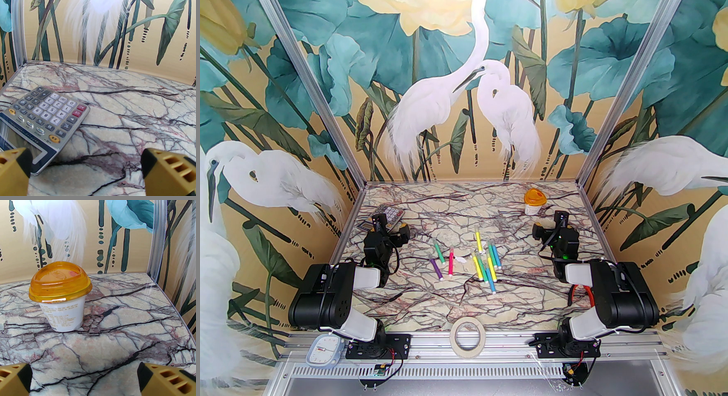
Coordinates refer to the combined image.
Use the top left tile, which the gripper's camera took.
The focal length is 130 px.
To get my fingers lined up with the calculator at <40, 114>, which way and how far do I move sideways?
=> 7.3 centimeters to the left
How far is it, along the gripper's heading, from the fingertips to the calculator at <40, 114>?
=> 12.0 centimeters
